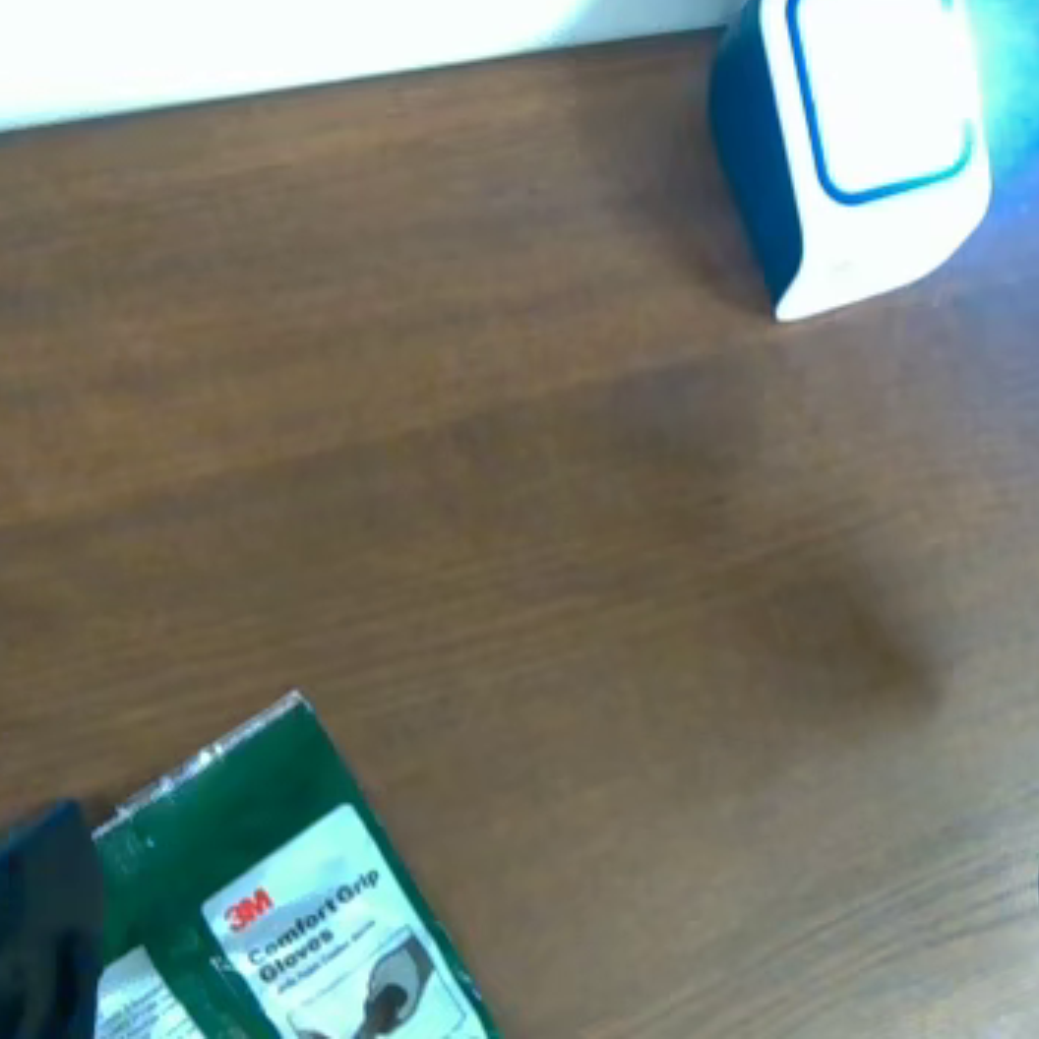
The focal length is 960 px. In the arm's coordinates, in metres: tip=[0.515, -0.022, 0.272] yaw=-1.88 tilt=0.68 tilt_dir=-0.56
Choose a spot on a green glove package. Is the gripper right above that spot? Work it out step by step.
Green glove package: pixel (275, 937)
Going straight down, the gripper lands at: (426, 735)
Error right in the picture ≈ -0.050 m
Error up in the picture ≈ -0.068 m
Picture right, in the arm's axes = (cos(yaw), sin(yaw)) = (cos(-1.88), sin(-1.88)) = (-0.304, -0.953)
Picture up, in the arm's axes = (-sin(yaw), cos(yaw)) = (0.953, -0.304)
Move = error right * picture right + error up * picture up = -0.050 * (-0.304, -0.953) + (-0.068) * (0.953, -0.304) = (-0.050, 0.068) m
Goal = tip + move = (0.515, -0.022) + (-0.050, 0.068) = (0.465, 0.046) m
Length of the move = sqrt((-0.050)^2 + 0.068^2) = 0.084 m
Lined up (within 0.02 m)? 0.084 >= 0.02, so no
